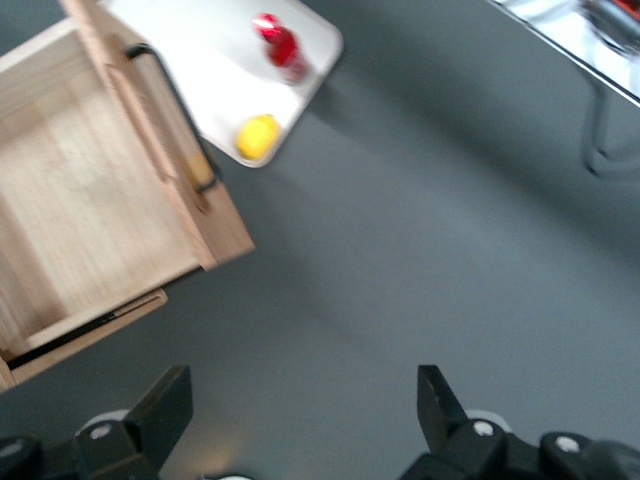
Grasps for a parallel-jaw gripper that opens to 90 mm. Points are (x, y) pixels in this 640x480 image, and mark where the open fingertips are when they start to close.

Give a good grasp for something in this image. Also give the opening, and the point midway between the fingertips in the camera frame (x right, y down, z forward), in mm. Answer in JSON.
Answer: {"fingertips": [[241, 125], [275, 151]], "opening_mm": 73, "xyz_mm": [-112, -174, 656]}

